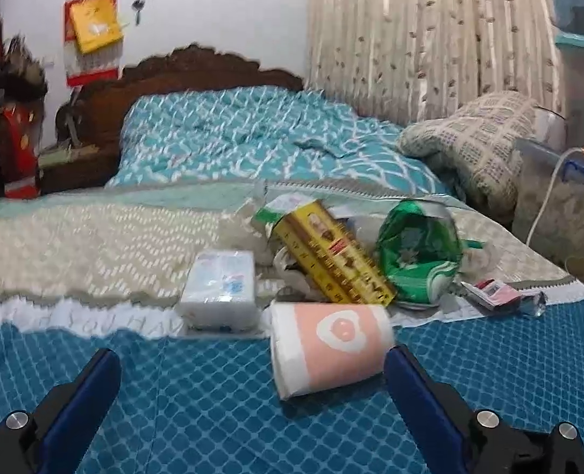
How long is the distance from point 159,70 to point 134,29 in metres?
0.376

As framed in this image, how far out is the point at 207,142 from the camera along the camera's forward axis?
133.7 cm

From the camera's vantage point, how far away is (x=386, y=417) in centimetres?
20.3

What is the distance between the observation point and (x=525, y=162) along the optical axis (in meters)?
0.649

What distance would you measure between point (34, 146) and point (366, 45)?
2220 mm

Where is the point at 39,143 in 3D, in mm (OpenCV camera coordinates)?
(-1668, -676, 1681)

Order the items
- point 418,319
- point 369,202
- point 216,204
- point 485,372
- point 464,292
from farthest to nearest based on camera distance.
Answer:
point 369,202 → point 216,204 → point 464,292 → point 418,319 → point 485,372

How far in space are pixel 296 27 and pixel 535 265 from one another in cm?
251.9

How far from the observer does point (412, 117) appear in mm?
1700

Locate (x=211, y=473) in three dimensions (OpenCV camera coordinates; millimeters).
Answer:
(-45, 142, 156)

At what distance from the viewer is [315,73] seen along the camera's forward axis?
7.818ft

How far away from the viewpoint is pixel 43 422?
0.054 metres

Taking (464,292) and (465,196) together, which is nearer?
(464,292)

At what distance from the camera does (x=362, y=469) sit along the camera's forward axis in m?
0.165

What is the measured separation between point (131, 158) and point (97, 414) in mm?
1153

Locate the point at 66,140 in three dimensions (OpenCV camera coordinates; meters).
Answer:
(-1.477, -0.683, 1.762)

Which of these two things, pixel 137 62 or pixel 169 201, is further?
pixel 137 62

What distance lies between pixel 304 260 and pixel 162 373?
15.4 centimetres

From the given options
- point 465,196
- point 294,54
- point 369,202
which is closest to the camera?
point 369,202

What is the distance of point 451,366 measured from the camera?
0.815ft

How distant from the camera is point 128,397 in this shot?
19.7 centimetres

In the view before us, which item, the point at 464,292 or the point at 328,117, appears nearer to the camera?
the point at 464,292

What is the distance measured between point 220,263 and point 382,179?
1.995 ft
